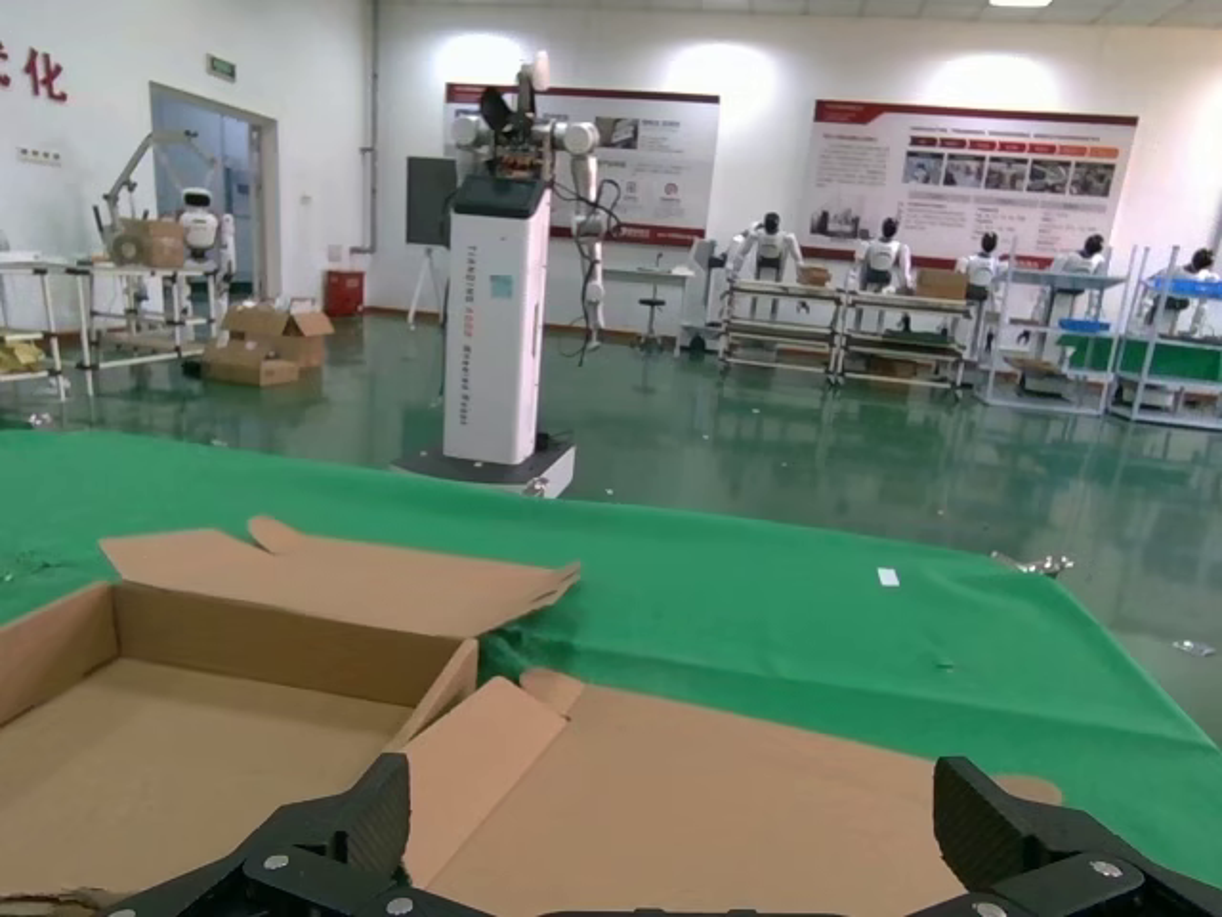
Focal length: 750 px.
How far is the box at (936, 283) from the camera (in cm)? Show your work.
True size ~ 37.6 cm
Edge pixels: (918, 282), (967, 287)
Apparent size = sqrt((967 - 918)**2 + (287 - 282)**2) = 49 px
Distance from the camera = focal length * true size / apparent size = 750 * 37.6 / 49 = 575.5 cm
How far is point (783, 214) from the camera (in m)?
6.459
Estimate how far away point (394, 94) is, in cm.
675.9
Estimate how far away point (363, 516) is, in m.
0.762
